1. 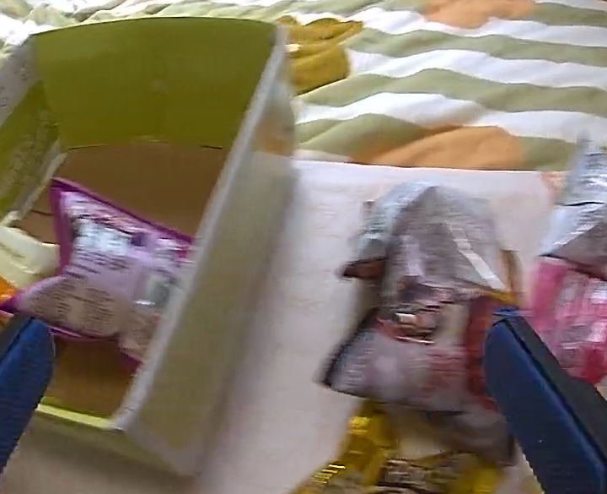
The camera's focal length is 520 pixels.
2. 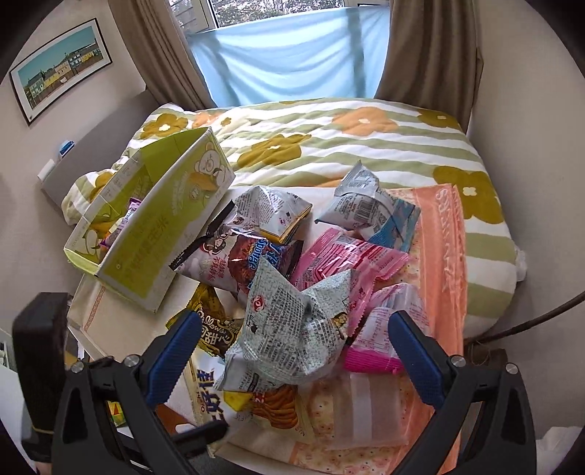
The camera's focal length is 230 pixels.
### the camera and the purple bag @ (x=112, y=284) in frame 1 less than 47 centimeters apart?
yes

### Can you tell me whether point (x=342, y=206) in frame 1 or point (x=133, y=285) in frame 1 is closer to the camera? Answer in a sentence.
Depth-wise, of point (x=342, y=206) in frame 1 and point (x=133, y=285) in frame 1, the nearer is point (x=133, y=285) in frame 1.

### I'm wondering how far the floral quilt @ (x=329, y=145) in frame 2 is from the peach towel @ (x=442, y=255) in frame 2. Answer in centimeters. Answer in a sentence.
The vector from the peach towel @ (x=442, y=255) in frame 2 to the floral quilt @ (x=329, y=145) in frame 2 has a length of 59.8 centimeters.

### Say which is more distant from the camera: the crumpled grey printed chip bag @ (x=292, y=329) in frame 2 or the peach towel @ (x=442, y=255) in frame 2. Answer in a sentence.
Of the crumpled grey printed chip bag @ (x=292, y=329) in frame 2 and the peach towel @ (x=442, y=255) in frame 2, the one farther from the camera is the peach towel.

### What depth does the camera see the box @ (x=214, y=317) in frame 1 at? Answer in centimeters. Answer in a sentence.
The box @ (x=214, y=317) in frame 1 sits 26.0 centimeters from the camera.

